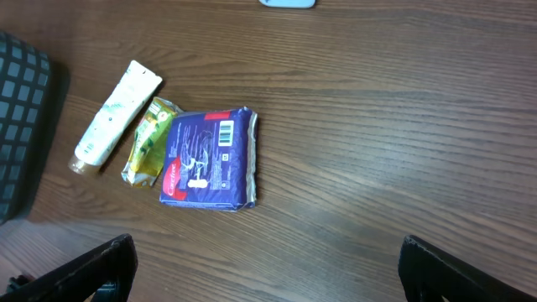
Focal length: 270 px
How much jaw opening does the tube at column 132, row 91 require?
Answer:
Something like 51 mm.
